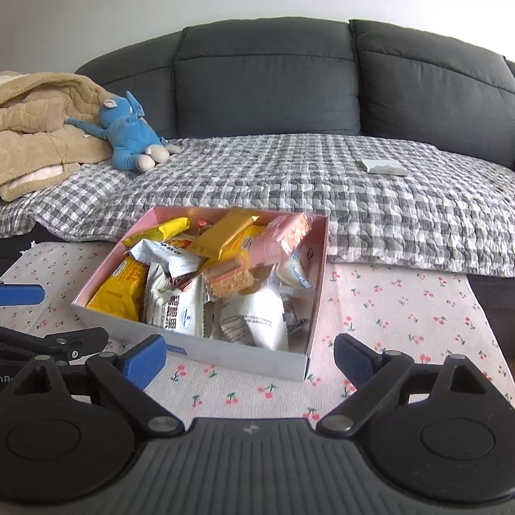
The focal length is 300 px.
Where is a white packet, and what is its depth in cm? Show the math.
Location: (251, 318)
Endpoints: (219, 326), (283, 316)
Size in pixels = √((283 - 219)² + (326 - 316)²) = 65 px
Physical size ≈ 5.8 cm
Distance = focal length · physical size / size in pixels = 300 · 5.8 / 65 = 26.8 cm
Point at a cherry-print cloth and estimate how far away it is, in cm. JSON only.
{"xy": [427, 315], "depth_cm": 29.3}
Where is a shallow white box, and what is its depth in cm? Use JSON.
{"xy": [290, 365], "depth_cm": 23.3}
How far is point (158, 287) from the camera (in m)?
0.280
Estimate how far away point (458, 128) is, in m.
0.633
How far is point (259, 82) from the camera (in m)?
0.741
